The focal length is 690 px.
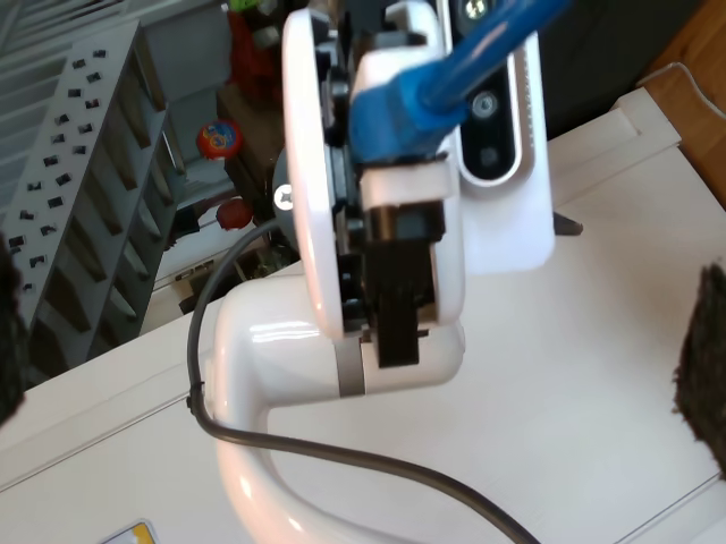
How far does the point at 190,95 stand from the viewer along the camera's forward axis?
13.374 ft

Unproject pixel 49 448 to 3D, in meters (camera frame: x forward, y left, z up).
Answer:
(1.564, 0.723, -0.402)

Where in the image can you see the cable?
[454,79]

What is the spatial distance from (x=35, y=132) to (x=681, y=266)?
9.853 feet

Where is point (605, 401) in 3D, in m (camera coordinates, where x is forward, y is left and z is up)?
(1.659, -0.558, -0.316)

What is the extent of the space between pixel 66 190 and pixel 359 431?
2.364 metres

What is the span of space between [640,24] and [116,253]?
3.246m

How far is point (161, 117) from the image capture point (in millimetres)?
4078

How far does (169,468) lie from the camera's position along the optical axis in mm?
1544

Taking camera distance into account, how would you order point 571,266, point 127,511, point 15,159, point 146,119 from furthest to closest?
1. point 146,119
2. point 15,159
3. point 571,266
4. point 127,511

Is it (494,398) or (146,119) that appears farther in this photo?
(146,119)

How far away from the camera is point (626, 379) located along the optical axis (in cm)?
168.9

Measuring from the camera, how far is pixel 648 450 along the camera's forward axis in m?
1.620

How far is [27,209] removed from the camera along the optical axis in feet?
10.801

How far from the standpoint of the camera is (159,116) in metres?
4.076

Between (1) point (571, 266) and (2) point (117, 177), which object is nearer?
(1) point (571, 266)

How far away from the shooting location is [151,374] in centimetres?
162.8

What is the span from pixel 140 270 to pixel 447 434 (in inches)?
133.27
